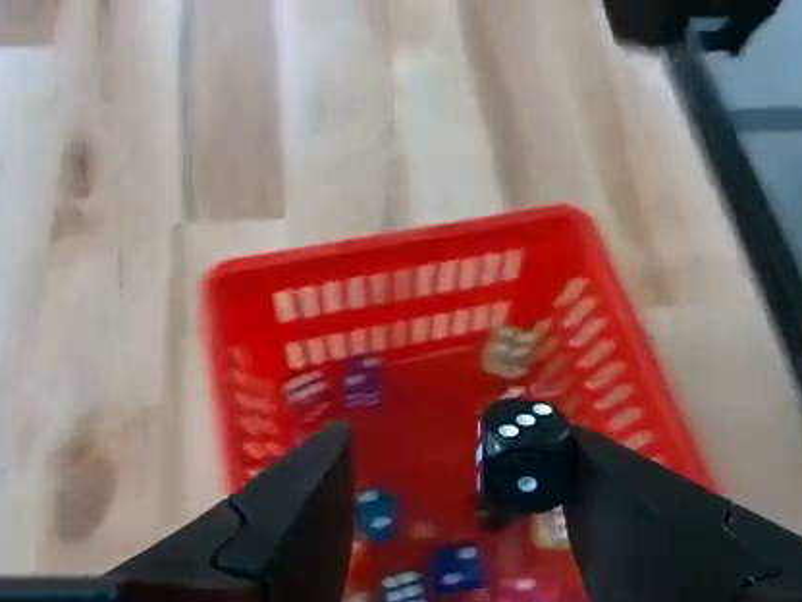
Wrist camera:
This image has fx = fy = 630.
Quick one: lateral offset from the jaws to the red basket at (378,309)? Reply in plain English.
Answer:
The side offset from the fingertips to the red basket at (378,309) works out to 18 mm to the left.
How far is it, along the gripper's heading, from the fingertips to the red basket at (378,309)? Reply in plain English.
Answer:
The red basket at (378,309) lies ahead of the gripper tips, along the gripper axis, by 93 mm.
